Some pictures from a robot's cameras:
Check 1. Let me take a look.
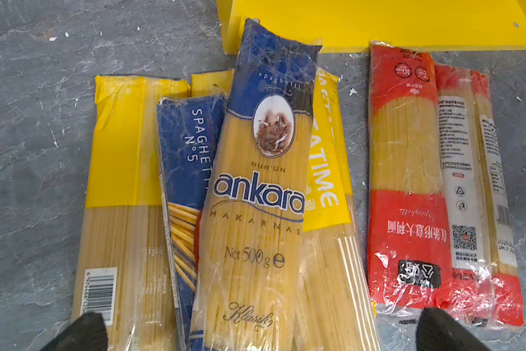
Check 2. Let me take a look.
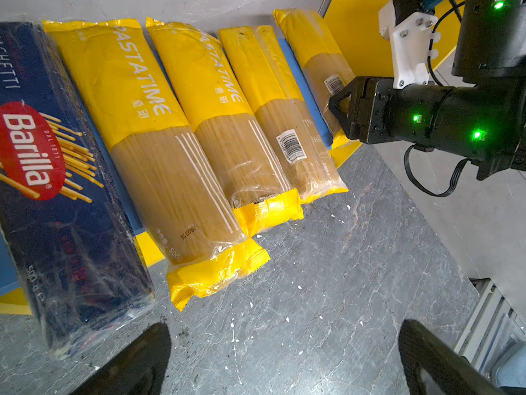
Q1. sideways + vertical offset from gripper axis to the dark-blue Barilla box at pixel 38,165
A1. Left 6.8 inches, up 1.3 inches.

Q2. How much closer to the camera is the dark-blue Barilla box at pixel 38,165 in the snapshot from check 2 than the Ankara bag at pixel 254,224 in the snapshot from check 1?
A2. 2.8 inches.

